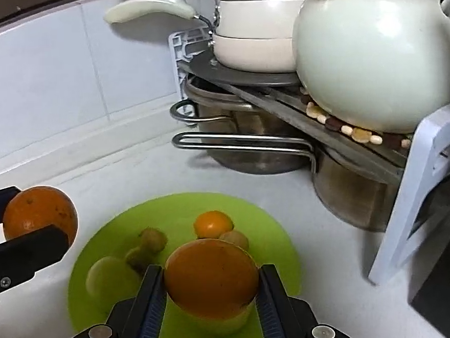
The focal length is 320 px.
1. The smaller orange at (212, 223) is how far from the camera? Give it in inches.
Around 12.1 inches.
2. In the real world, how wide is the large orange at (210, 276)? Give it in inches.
I'd say 1.3 inches.
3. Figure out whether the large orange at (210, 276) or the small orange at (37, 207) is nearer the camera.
The large orange is closer to the camera.
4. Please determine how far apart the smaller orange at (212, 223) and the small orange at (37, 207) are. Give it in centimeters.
approx 19.3 centimeters
